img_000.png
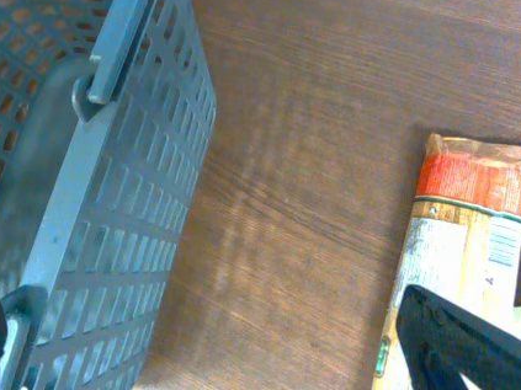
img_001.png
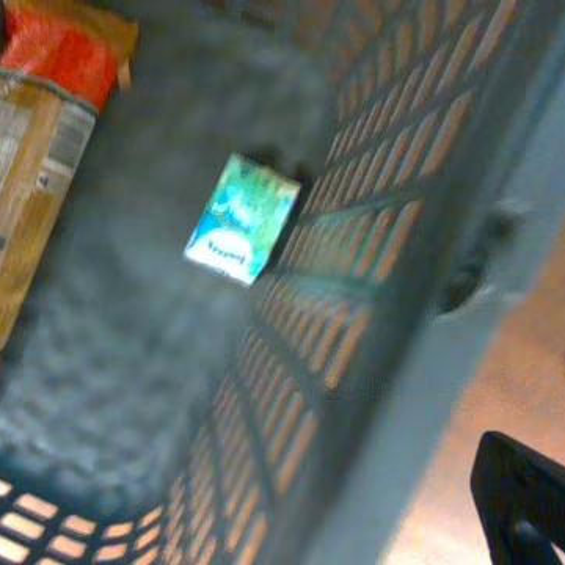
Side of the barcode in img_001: left.
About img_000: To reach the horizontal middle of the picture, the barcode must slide left.
